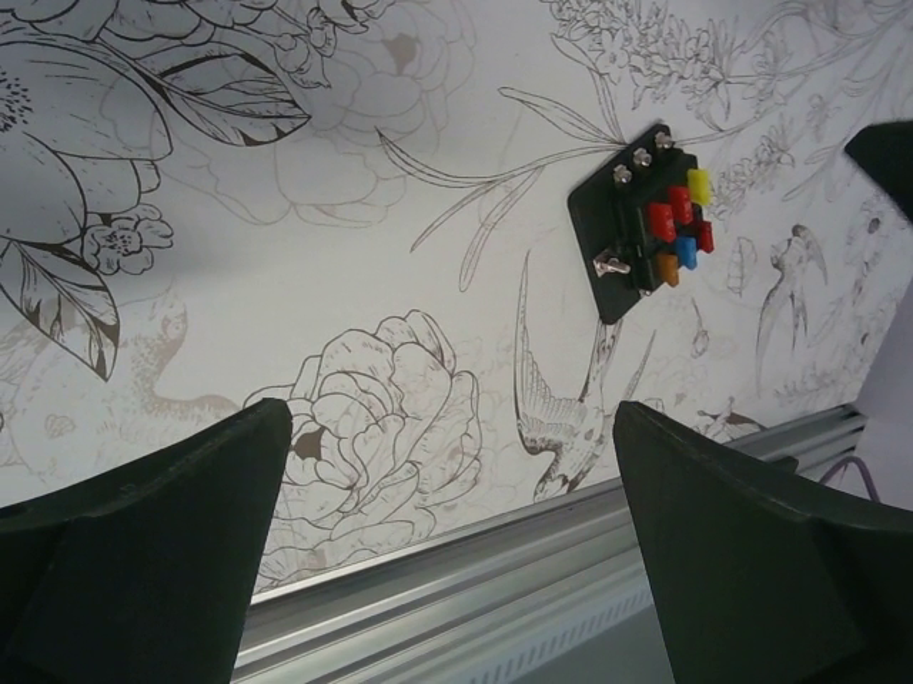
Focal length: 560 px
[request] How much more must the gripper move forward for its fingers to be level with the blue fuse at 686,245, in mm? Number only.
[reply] 137
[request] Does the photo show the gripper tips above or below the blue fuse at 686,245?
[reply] below
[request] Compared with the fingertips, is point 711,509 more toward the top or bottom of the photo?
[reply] bottom
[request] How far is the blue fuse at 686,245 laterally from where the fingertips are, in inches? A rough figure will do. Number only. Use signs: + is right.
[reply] 5
